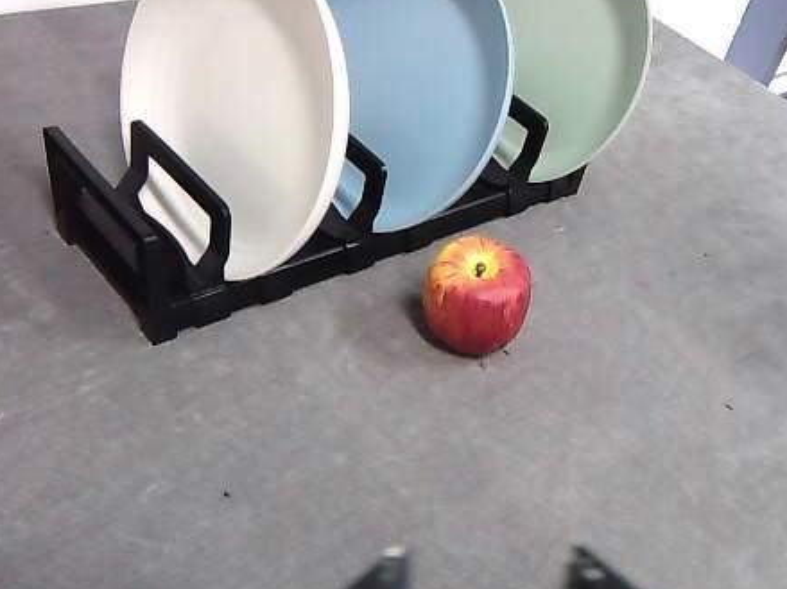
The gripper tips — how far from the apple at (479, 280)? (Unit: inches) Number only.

16

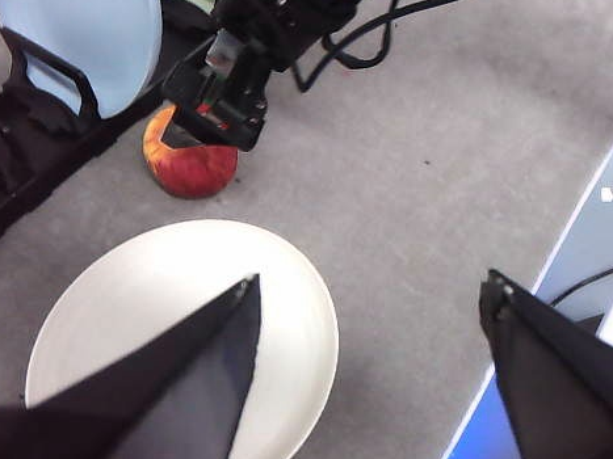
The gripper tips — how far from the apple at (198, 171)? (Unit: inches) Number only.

14

